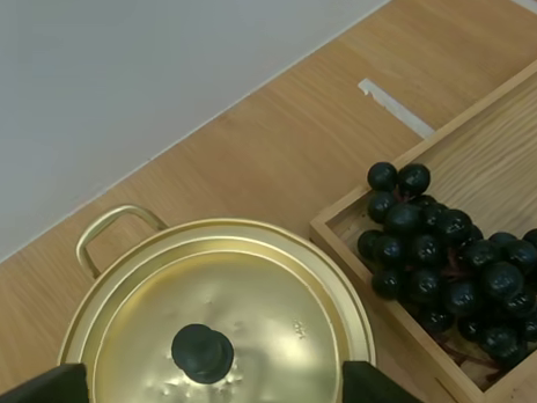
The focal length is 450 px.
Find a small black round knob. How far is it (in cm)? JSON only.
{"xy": [201, 350], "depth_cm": 21.1}
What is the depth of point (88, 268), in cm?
26.6
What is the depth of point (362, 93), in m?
0.384
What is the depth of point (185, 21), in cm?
31.4
